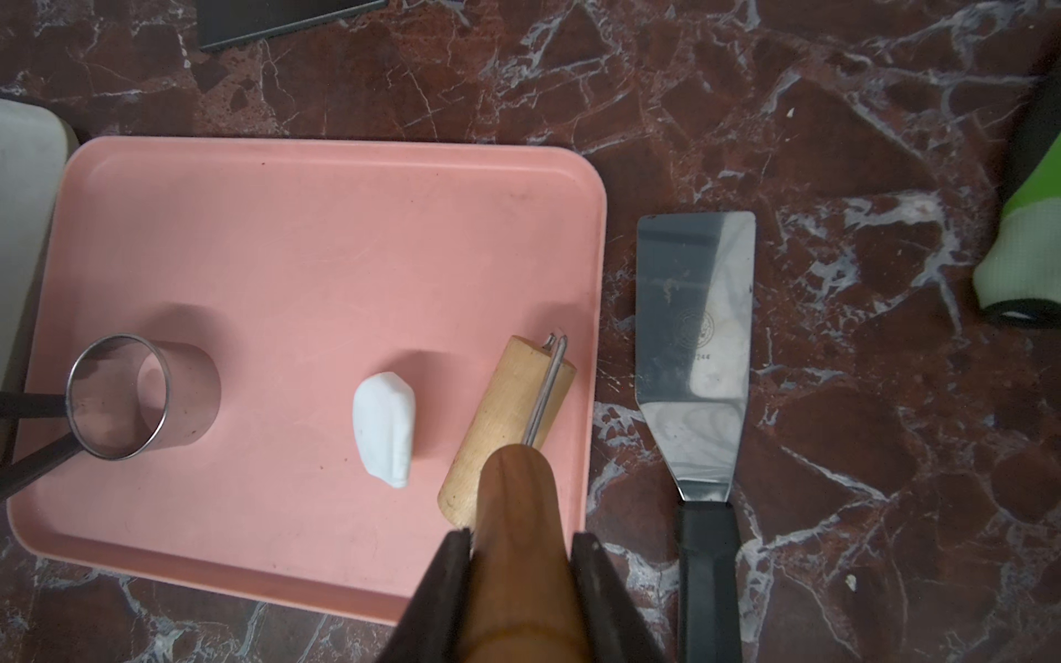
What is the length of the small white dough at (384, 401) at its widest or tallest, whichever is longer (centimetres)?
6.0
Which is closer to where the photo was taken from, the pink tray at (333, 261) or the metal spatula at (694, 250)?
metal spatula
